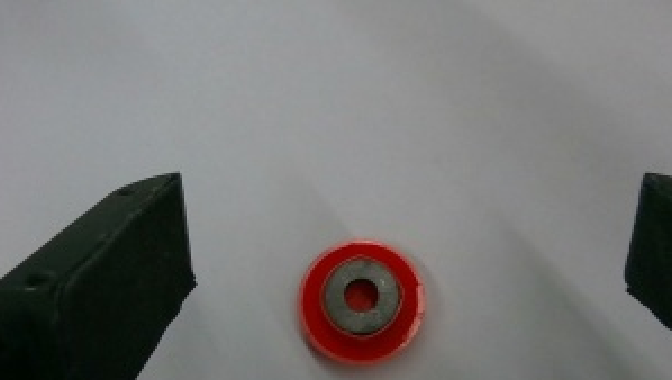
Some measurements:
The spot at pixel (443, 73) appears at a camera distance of 15.3 centimetres.
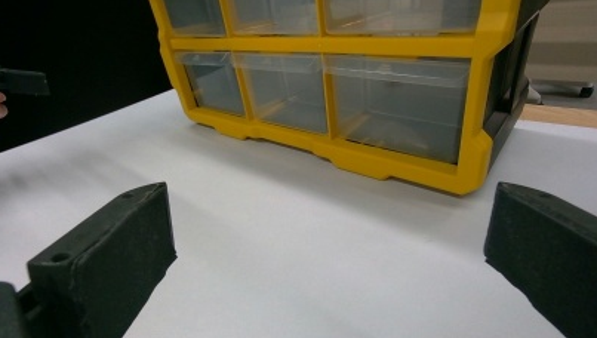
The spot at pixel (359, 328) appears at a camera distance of 17.1 centimetres.
